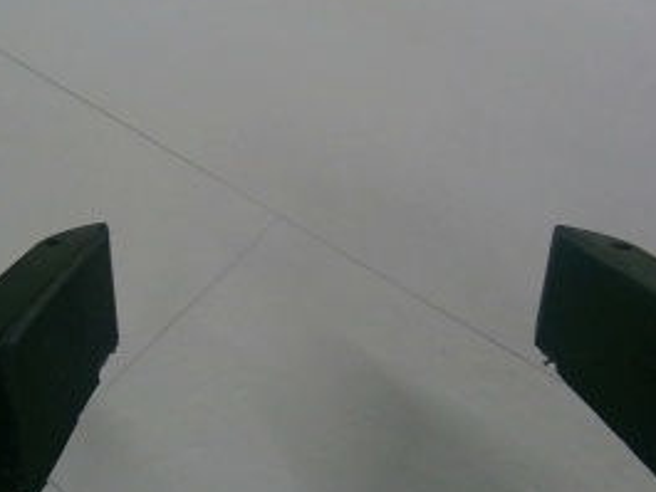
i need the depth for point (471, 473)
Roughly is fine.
About 13cm.
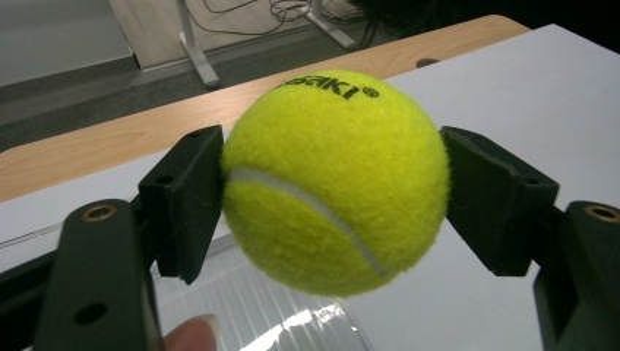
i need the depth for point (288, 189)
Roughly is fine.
About 8cm.
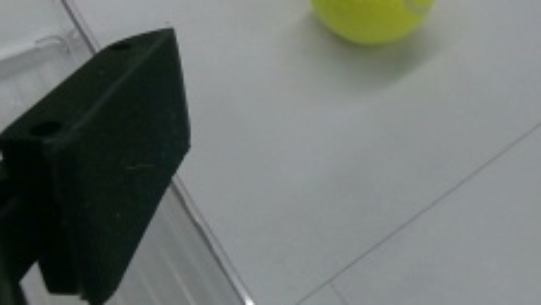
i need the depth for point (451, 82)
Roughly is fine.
About 25cm.
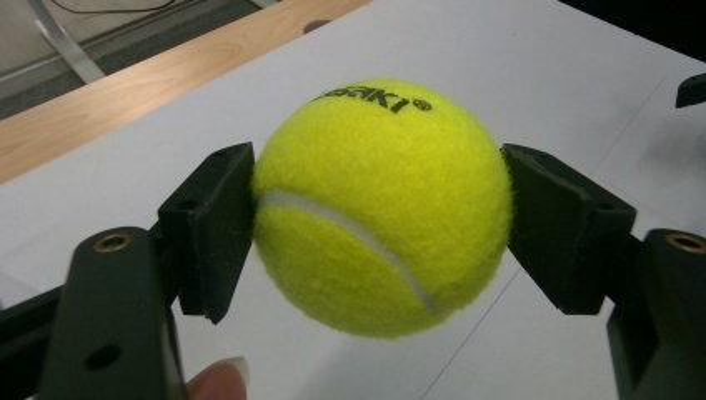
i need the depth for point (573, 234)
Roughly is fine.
About 8cm.
